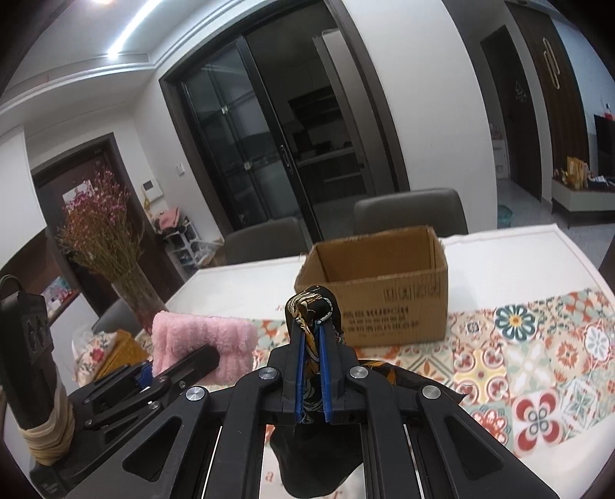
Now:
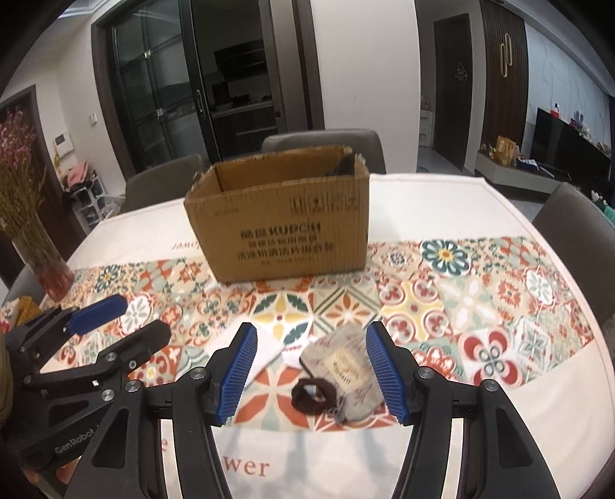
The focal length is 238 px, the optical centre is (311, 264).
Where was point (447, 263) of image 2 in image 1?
[516, 329]
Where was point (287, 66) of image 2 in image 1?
[362, 117]
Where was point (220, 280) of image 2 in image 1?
hidden
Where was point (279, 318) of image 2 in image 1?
hidden
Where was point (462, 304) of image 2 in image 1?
[523, 369]
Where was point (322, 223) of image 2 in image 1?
[409, 307]
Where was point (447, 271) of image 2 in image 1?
[514, 337]
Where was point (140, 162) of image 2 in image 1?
[231, 210]
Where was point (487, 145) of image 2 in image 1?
[560, 170]
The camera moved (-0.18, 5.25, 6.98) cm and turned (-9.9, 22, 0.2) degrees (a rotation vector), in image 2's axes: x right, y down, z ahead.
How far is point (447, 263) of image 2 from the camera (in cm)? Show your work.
In image 1: (516, 329)
Lens distortion: too large to triangulate
Depth ≈ 34.4 cm
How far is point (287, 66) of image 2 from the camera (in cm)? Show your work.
In image 1: (362, 117)
Lens distortion: too large to triangulate
Depth ≈ 109.6 cm
